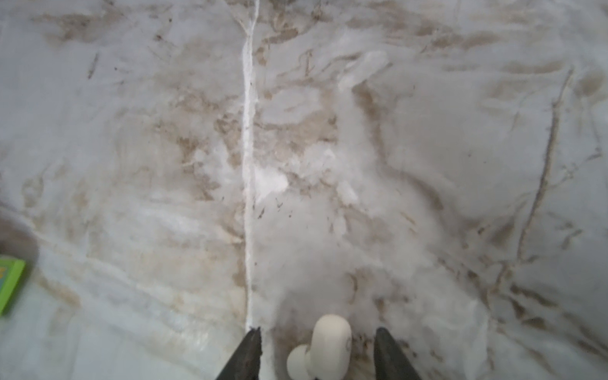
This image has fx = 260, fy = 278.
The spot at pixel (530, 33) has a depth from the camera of 12.3 centimetres.
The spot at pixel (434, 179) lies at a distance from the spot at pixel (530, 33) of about 8.7 centimetres.
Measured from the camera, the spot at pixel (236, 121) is 13.8 centimetres away.
